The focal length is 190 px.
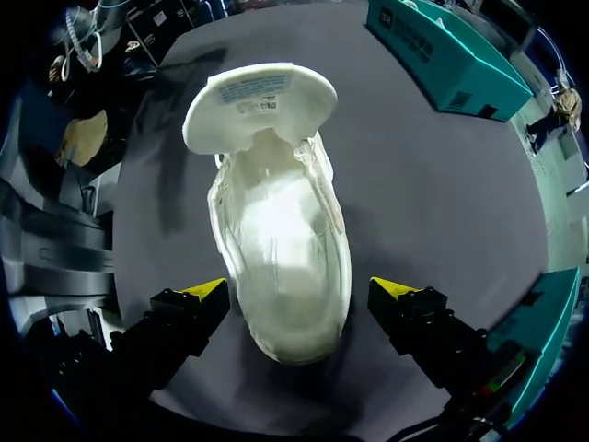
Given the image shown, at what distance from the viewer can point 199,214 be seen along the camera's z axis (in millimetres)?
229

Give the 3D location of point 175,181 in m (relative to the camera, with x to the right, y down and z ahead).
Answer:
(-0.181, -0.044, 0.244)

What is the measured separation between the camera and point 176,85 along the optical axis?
0.307m

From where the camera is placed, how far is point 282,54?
300 millimetres

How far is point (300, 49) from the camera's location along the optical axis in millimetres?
303

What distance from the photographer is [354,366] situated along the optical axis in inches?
6.80

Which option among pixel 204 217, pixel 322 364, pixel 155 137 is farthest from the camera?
pixel 155 137

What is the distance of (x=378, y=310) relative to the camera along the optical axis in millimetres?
95

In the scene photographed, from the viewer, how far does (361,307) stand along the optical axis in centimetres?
19.2

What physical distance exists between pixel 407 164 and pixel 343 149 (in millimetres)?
90

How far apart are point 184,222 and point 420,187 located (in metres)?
0.314

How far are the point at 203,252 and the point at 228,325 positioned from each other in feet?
0.310

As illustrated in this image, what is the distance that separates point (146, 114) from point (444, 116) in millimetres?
598

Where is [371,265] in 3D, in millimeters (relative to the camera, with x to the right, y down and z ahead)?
(81, 60, 202)

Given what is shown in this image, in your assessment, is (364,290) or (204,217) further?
(204,217)

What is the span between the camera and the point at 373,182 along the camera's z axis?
0.224 m

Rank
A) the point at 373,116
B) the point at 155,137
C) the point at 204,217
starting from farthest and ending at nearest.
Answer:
the point at 155,137 → the point at 373,116 → the point at 204,217

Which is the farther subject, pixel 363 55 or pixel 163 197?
pixel 363 55

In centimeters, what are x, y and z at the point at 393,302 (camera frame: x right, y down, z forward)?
(4.6, 4.4, 8.0)

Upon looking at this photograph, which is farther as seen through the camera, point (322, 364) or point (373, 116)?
point (373, 116)

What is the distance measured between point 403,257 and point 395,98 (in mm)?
251

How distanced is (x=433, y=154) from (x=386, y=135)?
0.254 feet

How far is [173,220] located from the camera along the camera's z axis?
0.230m
